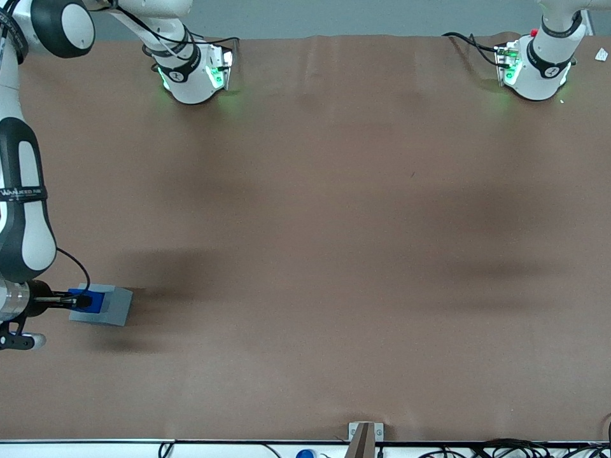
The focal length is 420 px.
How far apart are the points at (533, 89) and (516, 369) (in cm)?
79.8
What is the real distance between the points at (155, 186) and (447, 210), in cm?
82.8
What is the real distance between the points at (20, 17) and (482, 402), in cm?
115.0
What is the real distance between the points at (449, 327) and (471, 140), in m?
0.544
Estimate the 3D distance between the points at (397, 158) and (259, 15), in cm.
179.0
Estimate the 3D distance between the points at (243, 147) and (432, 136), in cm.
55.9
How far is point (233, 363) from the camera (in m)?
1.025
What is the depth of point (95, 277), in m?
1.110
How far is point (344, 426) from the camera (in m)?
0.968
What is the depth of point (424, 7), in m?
2.473
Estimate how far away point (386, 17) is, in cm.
245.3
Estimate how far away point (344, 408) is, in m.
0.977
